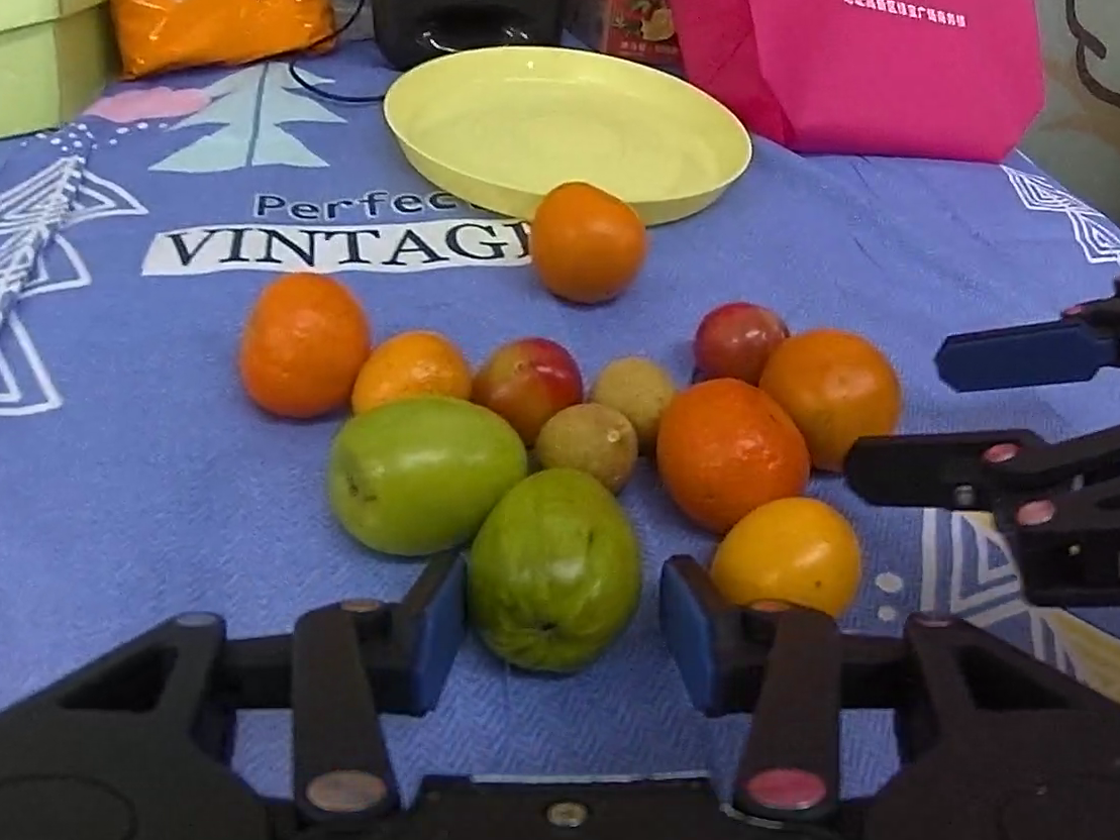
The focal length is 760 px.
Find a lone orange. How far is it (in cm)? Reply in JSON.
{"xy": [589, 240], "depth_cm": 25.8}
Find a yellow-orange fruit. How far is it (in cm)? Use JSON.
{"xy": [786, 556], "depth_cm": 15.7}
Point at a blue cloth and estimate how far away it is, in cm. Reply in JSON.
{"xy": [31, 430], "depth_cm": 18.6}
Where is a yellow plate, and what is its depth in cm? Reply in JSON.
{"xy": [567, 132], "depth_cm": 38.1}
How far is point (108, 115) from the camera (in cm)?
35.7
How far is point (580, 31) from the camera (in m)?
0.511
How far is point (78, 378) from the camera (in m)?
0.206
